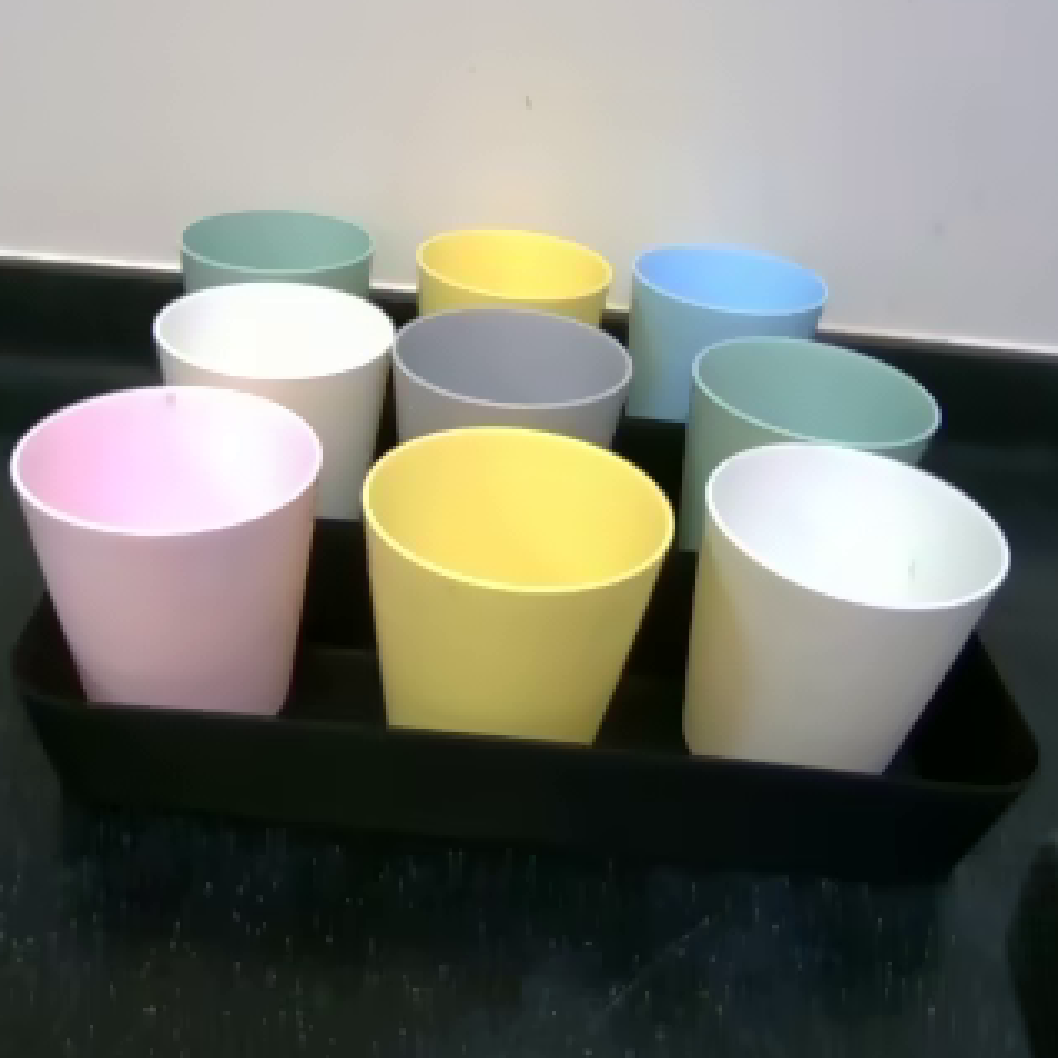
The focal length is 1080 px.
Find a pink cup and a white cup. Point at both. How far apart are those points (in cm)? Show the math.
Pink cup: pixel (161, 470), depth ≈ 29.7 cm
White cup: pixel (856, 553), depth ≈ 29.7 cm
Offset across the image ≈ 19.3 cm
Depth offset = 29.7 - 29.7 = 0.0 cm
Total distance = √(offset across the image² + depth offset²) = √(19.3² + 0.0²) = 19.3 cm
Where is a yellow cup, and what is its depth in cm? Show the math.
Position in the image: (517, 517)
Edges: (497, 732), (525, 430)
Span in pixels = √((525 - 497)² + (732 - 430)²) = 303 px
Actual span ≈ 8.1 cm
Depth = focal length · actual span / span in pixels = 1080 · 8.1 / 303 = 28.9 cm
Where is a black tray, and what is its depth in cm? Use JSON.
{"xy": [311, 766], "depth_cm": 26.7}
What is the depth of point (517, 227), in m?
0.476
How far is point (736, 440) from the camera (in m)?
0.323
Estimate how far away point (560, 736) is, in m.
0.270
